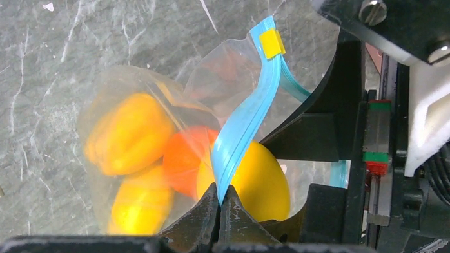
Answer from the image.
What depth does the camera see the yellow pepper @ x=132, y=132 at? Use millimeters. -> 272 millimeters
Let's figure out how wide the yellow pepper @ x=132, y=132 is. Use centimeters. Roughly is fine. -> 9 centimeters
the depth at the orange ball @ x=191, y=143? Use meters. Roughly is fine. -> 0.28 meters
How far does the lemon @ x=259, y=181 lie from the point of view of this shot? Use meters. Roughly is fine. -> 0.18 meters
